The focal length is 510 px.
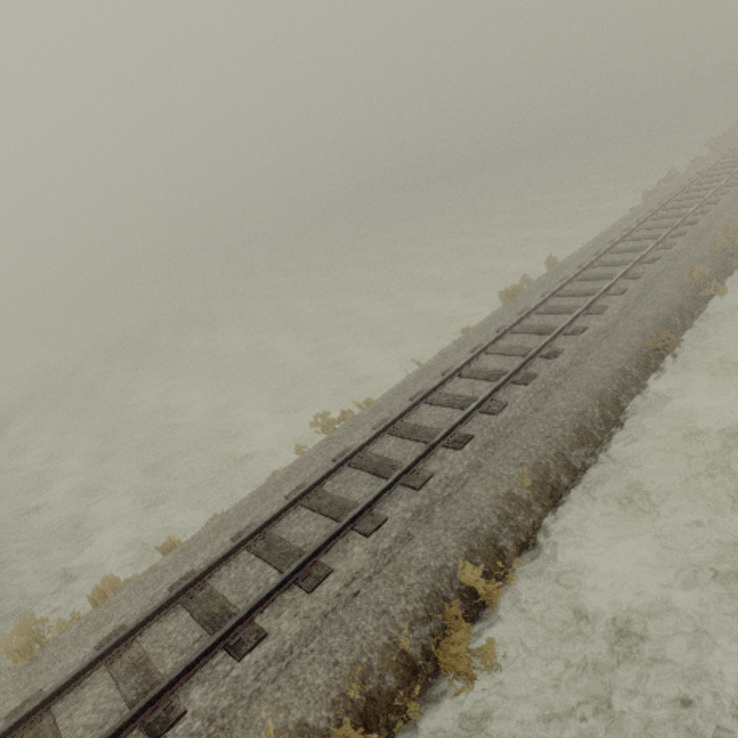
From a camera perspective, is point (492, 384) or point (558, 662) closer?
point (558, 662)

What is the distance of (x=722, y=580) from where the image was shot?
8138 mm

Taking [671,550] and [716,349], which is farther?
[716,349]

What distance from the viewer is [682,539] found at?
29.5ft

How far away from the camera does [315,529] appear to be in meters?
9.61

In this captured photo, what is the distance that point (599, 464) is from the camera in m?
10.7

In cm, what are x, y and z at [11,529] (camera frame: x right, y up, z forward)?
(-1066, -477, 1445)

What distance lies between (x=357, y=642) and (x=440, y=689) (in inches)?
49.1

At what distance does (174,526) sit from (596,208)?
31.2m

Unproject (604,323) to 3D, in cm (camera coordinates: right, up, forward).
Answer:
(629, 126, 1446)

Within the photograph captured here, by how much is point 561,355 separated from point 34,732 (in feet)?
41.7

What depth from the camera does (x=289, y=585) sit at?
8391 millimetres

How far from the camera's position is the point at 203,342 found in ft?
95.3

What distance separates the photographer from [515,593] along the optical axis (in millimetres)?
8440

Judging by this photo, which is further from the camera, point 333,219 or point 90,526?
point 333,219

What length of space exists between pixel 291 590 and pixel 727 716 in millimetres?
5753

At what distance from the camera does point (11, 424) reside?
2431cm

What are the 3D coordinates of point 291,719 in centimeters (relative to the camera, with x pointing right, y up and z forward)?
(-102, -445, 659)

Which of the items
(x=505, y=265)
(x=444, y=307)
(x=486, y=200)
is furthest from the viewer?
(x=486, y=200)

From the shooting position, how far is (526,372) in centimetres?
1289

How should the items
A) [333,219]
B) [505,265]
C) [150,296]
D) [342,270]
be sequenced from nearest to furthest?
1. [505,265]
2. [342,270]
3. [150,296]
4. [333,219]

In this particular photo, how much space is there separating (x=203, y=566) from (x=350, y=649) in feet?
11.7
